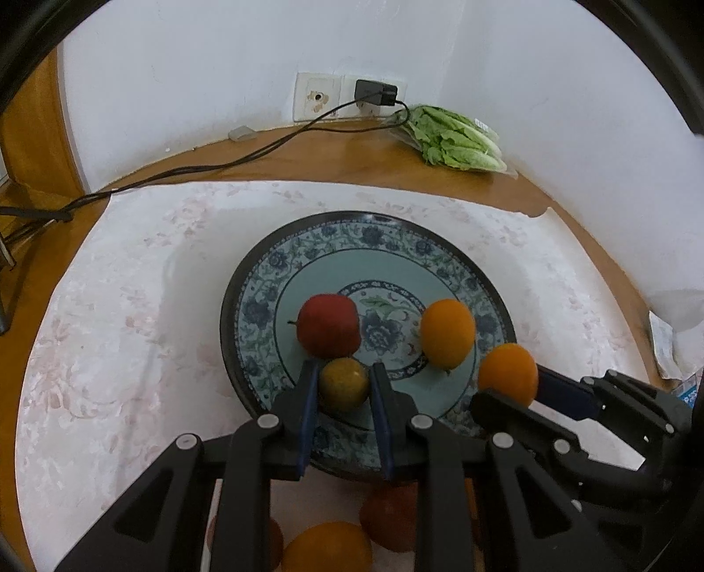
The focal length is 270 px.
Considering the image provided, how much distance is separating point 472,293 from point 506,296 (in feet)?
0.164

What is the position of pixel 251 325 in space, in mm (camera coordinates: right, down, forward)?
(-46, 13, 134)

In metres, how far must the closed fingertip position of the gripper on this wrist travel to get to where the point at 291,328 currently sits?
0.035

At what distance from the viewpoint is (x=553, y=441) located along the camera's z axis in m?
0.068

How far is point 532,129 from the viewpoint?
38.4 centimetres

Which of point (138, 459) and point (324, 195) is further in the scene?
point (324, 195)

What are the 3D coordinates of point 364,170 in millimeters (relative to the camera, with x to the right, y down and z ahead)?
(28, -156, 296)

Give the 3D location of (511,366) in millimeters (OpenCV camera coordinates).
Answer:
(78, 30, 103)

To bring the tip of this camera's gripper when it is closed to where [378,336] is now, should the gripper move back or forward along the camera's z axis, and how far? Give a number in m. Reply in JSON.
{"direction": "forward", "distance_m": 0.020}

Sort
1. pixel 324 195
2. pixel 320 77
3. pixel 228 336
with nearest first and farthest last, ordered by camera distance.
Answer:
1. pixel 228 336
2. pixel 324 195
3. pixel 320 77

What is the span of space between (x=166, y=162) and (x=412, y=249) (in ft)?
1.062

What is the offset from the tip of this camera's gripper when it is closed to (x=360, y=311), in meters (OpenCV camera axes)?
(0.011, -0.029, 0.028)

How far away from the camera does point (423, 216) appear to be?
0.244 meters

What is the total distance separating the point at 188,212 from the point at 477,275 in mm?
238

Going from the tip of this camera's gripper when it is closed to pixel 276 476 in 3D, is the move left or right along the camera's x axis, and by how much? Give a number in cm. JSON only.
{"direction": "left", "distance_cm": 1.9}

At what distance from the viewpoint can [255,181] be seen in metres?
0.250

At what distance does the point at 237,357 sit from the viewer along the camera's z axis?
118 millimetres

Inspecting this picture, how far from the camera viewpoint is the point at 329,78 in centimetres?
33.1

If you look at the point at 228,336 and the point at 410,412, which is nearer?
the point at 410,412

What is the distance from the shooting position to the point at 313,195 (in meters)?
0.241

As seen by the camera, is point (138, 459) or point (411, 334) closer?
point (138, 459)

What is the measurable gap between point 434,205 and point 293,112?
27.7 cm

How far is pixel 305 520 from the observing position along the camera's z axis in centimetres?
9.0

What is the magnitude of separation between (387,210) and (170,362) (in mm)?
216

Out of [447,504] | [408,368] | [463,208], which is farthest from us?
[463,208]

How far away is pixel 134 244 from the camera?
16.7cm

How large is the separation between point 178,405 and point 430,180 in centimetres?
35.0
